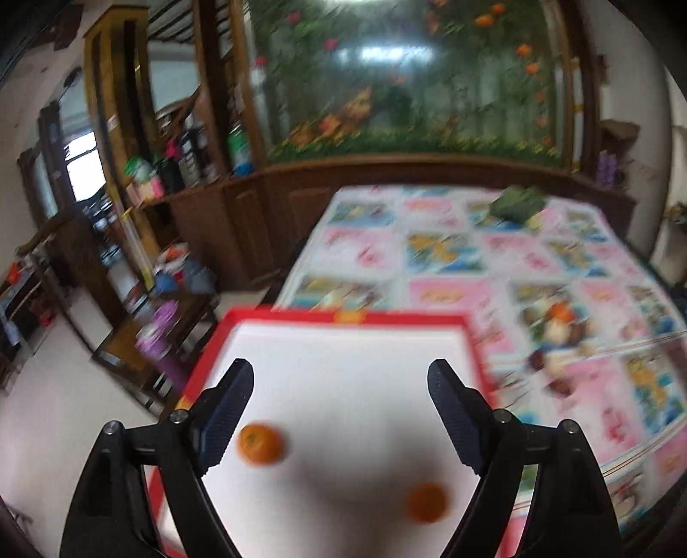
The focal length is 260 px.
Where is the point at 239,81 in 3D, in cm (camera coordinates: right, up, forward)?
(-54.2, 111.6, 100.7)

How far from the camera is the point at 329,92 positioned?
3.498 ft

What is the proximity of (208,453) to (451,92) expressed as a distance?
1.536 m

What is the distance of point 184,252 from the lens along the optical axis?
151.1 cm

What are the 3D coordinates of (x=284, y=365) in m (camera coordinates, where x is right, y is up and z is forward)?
(-0.056, -0.075, 0.252)

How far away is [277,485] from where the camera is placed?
0.157 metres

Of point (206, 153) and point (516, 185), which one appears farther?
point (206, 153)

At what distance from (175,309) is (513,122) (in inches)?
66.58

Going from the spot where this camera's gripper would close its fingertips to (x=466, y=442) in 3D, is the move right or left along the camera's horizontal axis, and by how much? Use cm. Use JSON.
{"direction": "right", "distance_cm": 4.1}

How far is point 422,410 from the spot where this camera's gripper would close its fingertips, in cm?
12.1

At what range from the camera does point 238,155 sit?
1227 millimetres

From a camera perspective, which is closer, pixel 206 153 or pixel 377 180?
pixel 377 180

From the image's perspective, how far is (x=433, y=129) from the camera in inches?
44.48

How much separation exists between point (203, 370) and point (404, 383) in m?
0.191

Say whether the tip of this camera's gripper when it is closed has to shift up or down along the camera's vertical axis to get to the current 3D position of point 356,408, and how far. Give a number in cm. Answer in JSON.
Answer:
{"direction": "down", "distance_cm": 6.6}

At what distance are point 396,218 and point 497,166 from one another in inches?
39.96

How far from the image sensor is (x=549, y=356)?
22.3cm

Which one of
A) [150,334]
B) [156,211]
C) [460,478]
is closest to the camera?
[460,478]

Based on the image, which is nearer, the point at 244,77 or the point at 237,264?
the point at 244,77

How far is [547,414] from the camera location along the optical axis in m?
0.173

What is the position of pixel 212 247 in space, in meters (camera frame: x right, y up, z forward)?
(-0.787, 0.264, 1.480)

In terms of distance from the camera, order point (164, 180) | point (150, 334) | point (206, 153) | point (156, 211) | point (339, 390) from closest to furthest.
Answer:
1. point (339, 390)
2. point (150, 334)
3. point (164, 180)
4. point (206, 153)
5. point (156, 211)

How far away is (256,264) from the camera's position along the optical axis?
5.203 ft

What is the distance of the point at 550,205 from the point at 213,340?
77.3 cm

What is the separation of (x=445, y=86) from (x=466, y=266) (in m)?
1.220

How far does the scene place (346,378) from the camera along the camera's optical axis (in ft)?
0.775

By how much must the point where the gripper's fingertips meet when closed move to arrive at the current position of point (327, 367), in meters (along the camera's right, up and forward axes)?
(-0.013, -0.039, 0.118)
